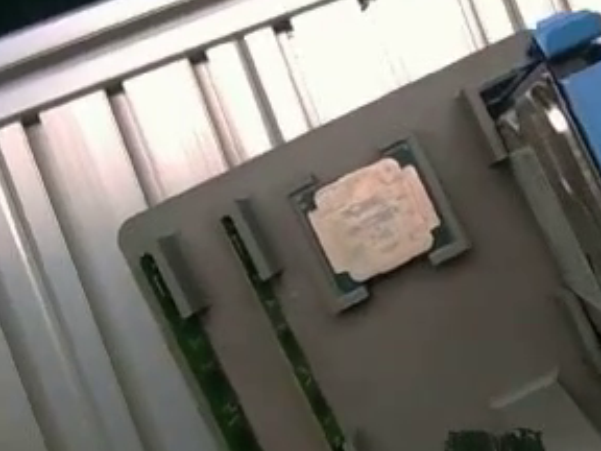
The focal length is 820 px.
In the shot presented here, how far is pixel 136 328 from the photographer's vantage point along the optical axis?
1.251ft

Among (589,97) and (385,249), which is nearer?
(589,97)

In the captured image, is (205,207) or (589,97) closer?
(589,97)

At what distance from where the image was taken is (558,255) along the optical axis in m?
0.31

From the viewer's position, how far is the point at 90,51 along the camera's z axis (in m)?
0.38

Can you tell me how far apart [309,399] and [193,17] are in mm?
175

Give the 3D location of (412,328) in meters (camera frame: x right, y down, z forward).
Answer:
(0.049, 0.045, 0.356)

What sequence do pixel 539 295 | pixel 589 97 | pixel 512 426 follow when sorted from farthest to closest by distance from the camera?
pixel 539 295 > pixel 512 426 > pixel 589 97

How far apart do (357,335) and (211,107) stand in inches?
4.75

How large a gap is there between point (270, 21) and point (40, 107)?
0.358 feet

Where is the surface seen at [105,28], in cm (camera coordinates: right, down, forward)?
(-8.5, -8.8, 38.0)

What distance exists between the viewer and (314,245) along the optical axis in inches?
13.83

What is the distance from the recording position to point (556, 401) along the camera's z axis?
318 millimetres

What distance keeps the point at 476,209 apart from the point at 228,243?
10.6 cm

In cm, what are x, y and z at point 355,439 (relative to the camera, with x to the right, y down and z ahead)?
(2.5, 9.2, 36.1)

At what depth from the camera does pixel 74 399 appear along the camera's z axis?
1.269 feet

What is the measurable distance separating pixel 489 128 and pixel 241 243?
0.365ft

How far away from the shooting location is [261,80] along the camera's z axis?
370mm

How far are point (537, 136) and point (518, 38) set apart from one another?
0.424 ft

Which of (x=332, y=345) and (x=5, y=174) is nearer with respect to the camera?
(x=332, y=345)

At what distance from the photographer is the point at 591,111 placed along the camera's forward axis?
198 mm

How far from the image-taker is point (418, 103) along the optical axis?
354 millimetres

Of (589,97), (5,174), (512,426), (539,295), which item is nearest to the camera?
(589,97)
